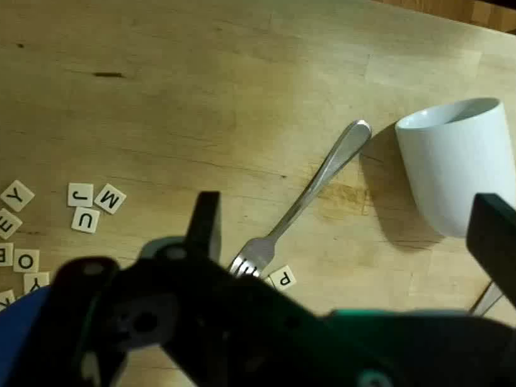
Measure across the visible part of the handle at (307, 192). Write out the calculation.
True span ≈ 13.2 cm
Edge pixels: (268, 239), (366, 123)
Span in the image = √((366 - 268)² + (239 - 123)²) = 152 px
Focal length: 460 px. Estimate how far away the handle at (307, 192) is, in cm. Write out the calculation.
Distance from the camera = focal length × true span / span in the image = 460 × 13.2 / 152 = 39.9 cm
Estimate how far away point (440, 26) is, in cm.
40.6
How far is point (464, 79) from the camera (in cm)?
41.6
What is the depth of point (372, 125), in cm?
40.7
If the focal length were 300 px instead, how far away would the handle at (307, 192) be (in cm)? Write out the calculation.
Distance from the camera = focal length × true span / span in the image = 300 × 13.2 / 152 = 26.1 cm
